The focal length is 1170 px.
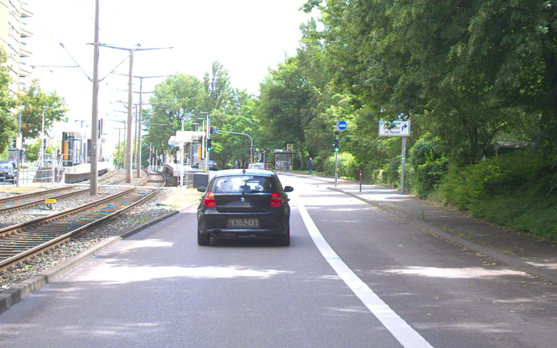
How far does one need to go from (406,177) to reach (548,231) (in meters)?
42.9

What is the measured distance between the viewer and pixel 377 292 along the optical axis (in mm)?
14132

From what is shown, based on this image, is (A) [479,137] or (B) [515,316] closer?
(B) [515,316]

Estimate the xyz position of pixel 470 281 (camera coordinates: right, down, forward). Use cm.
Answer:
(255, 143, 1553)

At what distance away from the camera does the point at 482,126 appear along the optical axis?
36128 millimetres

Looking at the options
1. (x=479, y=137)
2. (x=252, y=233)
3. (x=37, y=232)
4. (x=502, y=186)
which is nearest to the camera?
(x=252, y=233)

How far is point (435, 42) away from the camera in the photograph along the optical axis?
24.3 metres

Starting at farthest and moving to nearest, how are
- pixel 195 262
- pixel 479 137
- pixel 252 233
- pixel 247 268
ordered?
pixel 479 137
pixel 252 233
pixel 195 262
pixel 247 268

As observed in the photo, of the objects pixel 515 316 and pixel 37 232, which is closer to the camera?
pixel 515 316

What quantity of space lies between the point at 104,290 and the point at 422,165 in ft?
135

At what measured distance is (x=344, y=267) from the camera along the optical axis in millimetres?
17329

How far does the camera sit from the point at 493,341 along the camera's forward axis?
33.5ft

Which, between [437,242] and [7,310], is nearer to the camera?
[7,310]

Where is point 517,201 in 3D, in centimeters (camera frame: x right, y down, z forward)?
(581, 67, 2845)

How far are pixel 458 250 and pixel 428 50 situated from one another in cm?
362

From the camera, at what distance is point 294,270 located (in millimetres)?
16770

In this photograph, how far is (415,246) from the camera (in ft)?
72.0

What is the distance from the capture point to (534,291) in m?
14.5

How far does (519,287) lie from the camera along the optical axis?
14959 mm

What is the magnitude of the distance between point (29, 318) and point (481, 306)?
4.85 meters

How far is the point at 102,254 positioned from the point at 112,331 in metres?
8.62

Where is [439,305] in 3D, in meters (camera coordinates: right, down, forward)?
(1.77, 1.44, 12.81)

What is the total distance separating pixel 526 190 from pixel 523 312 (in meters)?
19.2
